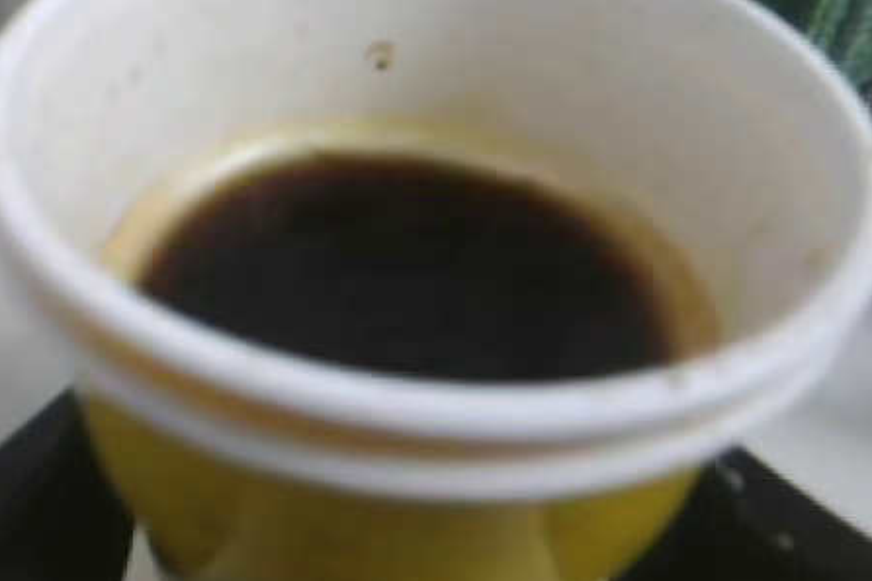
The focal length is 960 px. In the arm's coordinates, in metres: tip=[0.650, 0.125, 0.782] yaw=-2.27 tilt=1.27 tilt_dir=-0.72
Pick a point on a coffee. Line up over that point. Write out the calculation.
Coffee: at (399, 268)
Where the gripper would land: (362, 467)
Offset right in the picture ≈ 0.001 m
Offset up in the picture ≈ 0.002 m
Picture right, in the arm's axes = (cos(yaw), sin(yaw)) = (cos(-2.27), sin(-2.27)) = (-0.644, -0.765)
Picture up, in the arm's axes = (-sin(yaw), cos(yaw)) = (0.765, -0.644)
Move = offset right * picture right + offset up * picture up = 0.001 * (-0.644, -0.765) + 0.002 * (0.765, -0.644) = (0.001, -0.002) m
New position = tip + move = (0.650, 0.125) + (0.001, -0.002) = (0.651, 0.123) m
Distance to move = sqrt(0.001^2 + (-0.002)^2) = 0.002 m
Lined up to begin with (within 0.02 m)? 0.002 < 0.02, so yes
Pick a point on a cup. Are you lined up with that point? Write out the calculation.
Cup: at (380, 533)
Where the gripper would land: (362, 467)
Offset right in the picture ≈ -0.003 m
Offset up in the picture ≈ -0.037 m
Picture right, in the arm's axes = (cos(yaw), sin(yaw)) = (cos(-2.27), sin(-2.27)) = (-0.644, -0.765)
Picture up, in the arm's axes = (-sin(yaw), cos(yaw)) = (0.765, -0.644)
Move = offset right * picture right + offset up * picture up = -0.003 * (-0.644, -0.765) + (-0.037) * (0.765, -0.644) = (-0.026, 0.026) m
New position = tip + move = (0.650, 0.125) + (-0.026, 0.026) = (0.624, 0.151) m
Distance to move = sqrt((-0.026)^2 + 0.026^2) = 0.037 m
Lined up (within 0.02 m)? 0.037 >= 0.02, so no
